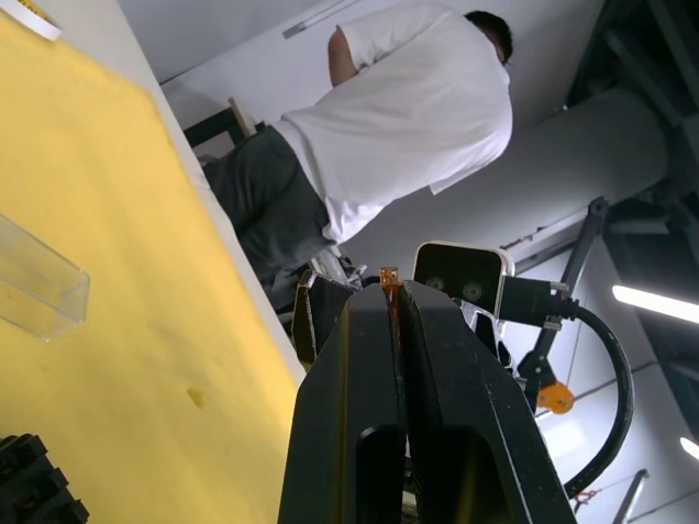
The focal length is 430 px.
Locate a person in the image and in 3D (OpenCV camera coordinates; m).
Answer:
(372, 141), at (0.053, -0.292, 1.049)

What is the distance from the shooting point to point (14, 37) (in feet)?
1.106

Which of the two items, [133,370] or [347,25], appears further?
[347,25]

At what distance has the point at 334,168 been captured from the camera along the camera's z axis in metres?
1.042

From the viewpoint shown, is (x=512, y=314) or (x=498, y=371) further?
(x=512, y=314)

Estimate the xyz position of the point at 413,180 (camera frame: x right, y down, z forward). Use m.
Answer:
(0.160, -0.203, 1.088)

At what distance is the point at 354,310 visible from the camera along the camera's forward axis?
0.078 metres

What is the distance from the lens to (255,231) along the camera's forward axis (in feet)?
3.446

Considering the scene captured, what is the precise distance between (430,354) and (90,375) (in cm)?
21.9

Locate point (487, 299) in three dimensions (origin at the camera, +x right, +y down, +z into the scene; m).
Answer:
(0.066, 0.018, 0.208)

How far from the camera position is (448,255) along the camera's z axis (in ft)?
0.708

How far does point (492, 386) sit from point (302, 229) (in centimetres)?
101.1

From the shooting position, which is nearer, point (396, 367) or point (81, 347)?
point (396, 367)

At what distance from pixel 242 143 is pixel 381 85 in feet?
1.200

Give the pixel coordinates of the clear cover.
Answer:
(36, 287)

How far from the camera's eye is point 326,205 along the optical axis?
1053mm

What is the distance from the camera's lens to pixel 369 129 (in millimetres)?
1047

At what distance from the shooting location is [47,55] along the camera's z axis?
0.375 metres

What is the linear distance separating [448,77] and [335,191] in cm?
39.0
